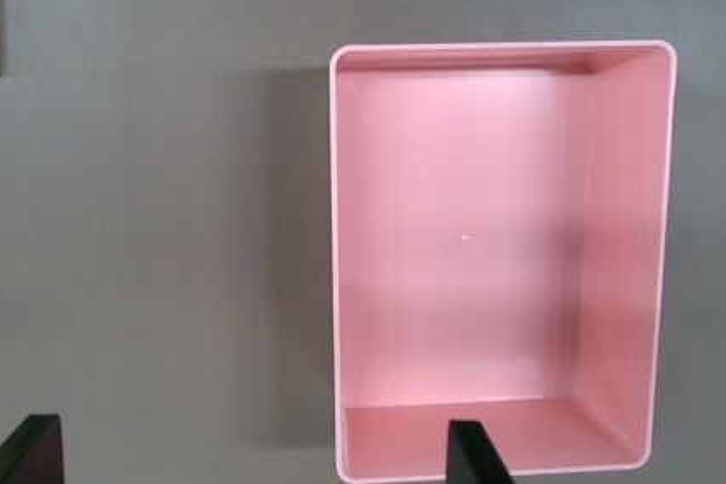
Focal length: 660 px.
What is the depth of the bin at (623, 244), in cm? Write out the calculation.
Physical size ≈ 25.4 cm
Edges: (333, 265), (663, 260)
Size in the image = √((663 − 333)² + (265 − 260)²) = 330 px
Depth = focal length × physical size / size in the image = 660 × 25.4 / 330 = 50.8 cm
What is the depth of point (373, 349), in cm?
57.6
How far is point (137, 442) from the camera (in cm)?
57.9
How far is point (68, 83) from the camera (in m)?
0.529
